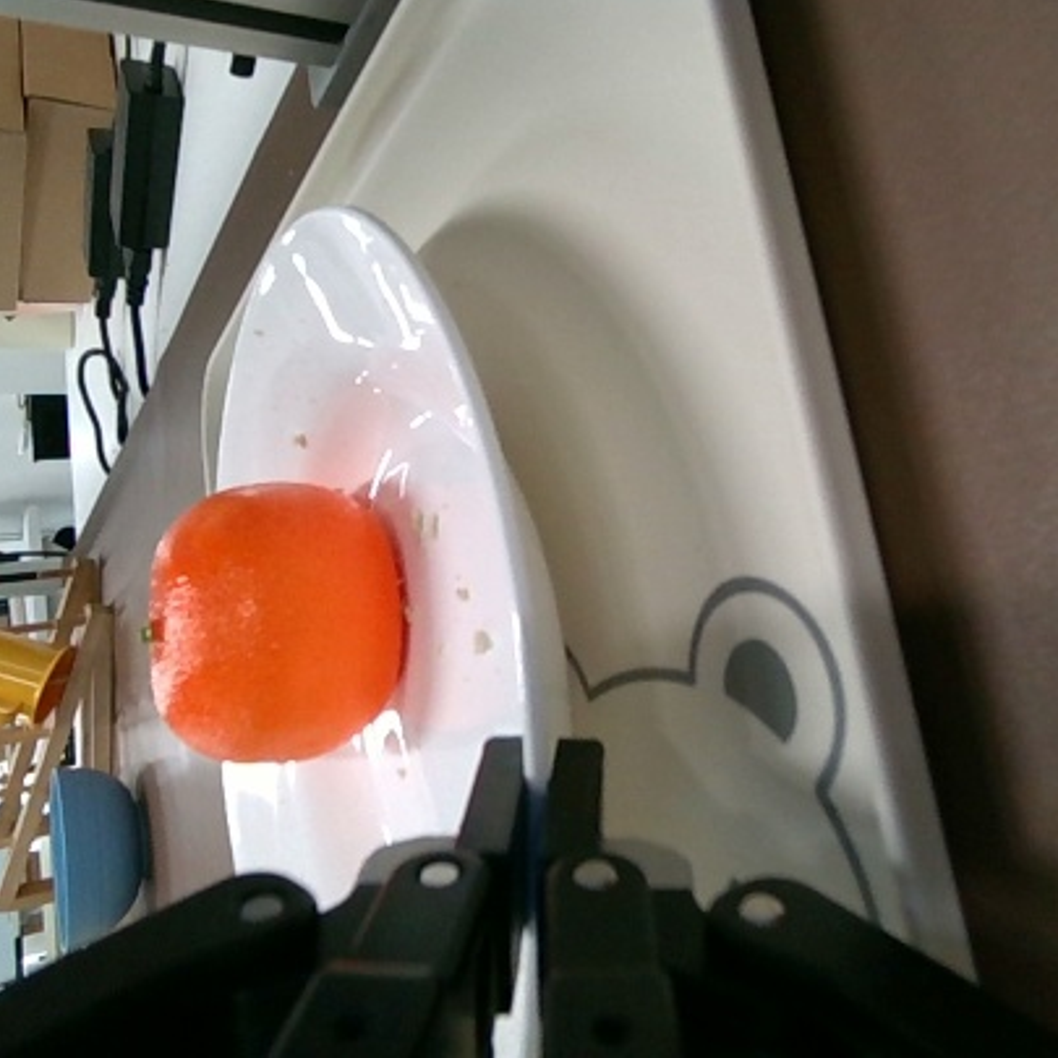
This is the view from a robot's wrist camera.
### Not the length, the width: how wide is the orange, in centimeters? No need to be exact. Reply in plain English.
About 6 cm across.

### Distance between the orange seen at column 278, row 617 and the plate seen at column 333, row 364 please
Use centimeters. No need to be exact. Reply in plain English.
About 6 cm.

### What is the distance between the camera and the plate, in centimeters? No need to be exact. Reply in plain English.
Close to 25 cm.

